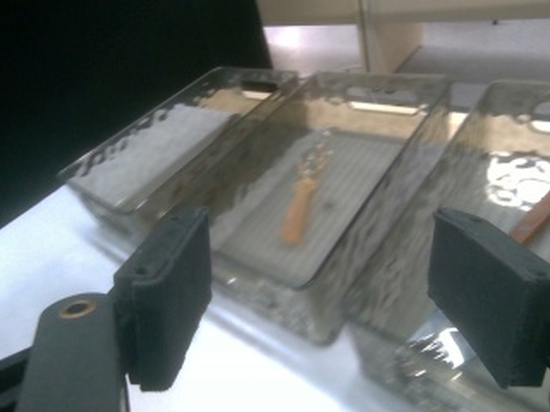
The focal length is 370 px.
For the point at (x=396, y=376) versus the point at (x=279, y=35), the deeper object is the point at (x=279, y=35).
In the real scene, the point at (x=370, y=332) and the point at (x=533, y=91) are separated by 10.1 inches, point to point.
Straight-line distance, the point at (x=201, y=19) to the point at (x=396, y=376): 60.8 inches.
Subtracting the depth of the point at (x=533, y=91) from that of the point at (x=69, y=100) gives 36.6 inches.
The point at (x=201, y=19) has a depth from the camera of 57.6 inches.
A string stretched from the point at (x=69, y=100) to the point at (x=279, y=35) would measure 73.9 inches.
